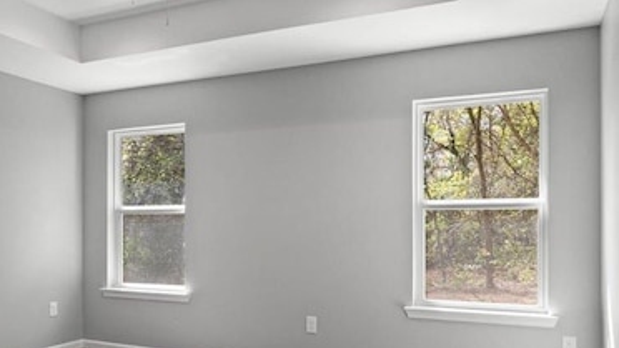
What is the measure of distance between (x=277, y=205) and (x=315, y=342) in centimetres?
115

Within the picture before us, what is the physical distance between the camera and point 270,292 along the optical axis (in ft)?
14.4

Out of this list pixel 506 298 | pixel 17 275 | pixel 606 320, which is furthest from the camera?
pixel 17 275

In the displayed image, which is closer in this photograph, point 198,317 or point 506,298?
point 506,298

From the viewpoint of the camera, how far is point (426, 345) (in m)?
3.85

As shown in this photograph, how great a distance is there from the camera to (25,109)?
187 inches

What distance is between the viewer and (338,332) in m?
4.12

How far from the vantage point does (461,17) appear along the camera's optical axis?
3.48 meters

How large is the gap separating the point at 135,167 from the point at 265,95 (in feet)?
5.21

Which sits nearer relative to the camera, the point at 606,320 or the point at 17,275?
the point at 606,320

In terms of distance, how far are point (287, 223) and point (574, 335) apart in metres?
2.21

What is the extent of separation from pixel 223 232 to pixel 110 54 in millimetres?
1695

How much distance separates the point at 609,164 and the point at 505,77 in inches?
40.9

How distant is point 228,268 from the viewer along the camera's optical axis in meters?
4.56

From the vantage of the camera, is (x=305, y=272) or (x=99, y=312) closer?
(x=305, y=272)

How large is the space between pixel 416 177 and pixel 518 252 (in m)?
0.88

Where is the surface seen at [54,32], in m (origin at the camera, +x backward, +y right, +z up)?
(-4.10, -1.95, 1.07)

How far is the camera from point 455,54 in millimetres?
3991

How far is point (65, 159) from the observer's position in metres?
5.15

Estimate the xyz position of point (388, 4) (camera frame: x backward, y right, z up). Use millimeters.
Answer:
(-3369, 473, 1019)

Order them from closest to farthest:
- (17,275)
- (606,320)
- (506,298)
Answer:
1. (606,320)
2. (506,298)
3. (17,275)

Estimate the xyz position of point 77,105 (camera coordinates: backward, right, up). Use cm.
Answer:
(-532, -232, 67)

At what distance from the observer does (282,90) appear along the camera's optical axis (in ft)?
14.7
